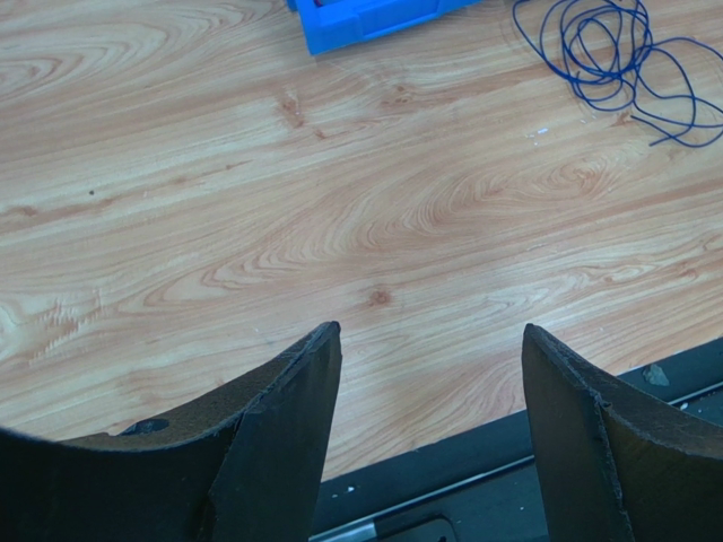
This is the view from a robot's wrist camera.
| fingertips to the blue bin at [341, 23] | 30.2 centimeters |
